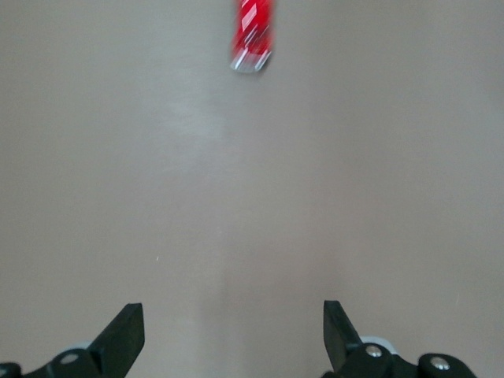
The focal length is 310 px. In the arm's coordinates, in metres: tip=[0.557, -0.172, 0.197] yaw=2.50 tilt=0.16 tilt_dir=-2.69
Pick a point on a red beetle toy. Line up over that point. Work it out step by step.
Red beetle toy: at (253, 36)
Going straight down, the gripper lands at: (234, 253)
Gap right in the picture ≈ 0.028 m
Gap up in the picture ≈ 0.267 m
Picture right, in the arm's axes = (cos(yaw), sin(yaw)) = (cos(2.50), sin(2.50)) = (-0.801, 0.598)
Picture up, in the arm's axes = (-sin(yaw), cos(yaw)) = (-0.598, -0.801)
Move = gap right × picture right + gap up × picture up = 0.028 × (-0.801, 0.598) + 0.267 × (-0.598, -0.801) = (-0.182, -0.197) m
Goal = tip + move = (0.557, -0.172) + (-0.182, -0.197) = (0.375, -0.369) m
Length of the move = √((-0.182)² + (-0.197)²) = 0.268 m
Lined up already (within 0.02 m)? 0.268 ≥ 0.02, so no
